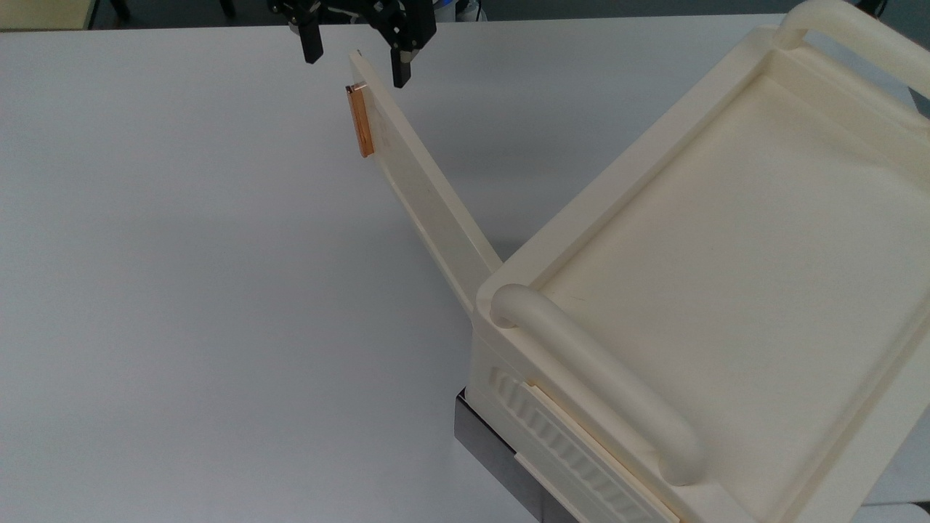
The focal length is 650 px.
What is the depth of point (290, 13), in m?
0.567
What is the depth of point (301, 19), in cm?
56.8
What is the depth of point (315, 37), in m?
0.597
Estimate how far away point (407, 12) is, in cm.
51.6
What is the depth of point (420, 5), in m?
0.519
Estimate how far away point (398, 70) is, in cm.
56.7
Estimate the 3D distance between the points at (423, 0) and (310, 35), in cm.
12.7
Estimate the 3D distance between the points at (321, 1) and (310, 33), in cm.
4.9
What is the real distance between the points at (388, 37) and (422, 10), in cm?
3.8
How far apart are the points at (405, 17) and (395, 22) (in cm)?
3.5
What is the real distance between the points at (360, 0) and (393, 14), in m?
0.032
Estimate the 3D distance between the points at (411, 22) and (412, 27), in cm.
0.4
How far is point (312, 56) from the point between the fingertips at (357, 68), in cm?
4.4
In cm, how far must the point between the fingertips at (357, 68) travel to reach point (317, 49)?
4.4
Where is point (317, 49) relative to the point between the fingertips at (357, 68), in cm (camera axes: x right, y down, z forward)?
-3.8, -2.1, 0.9
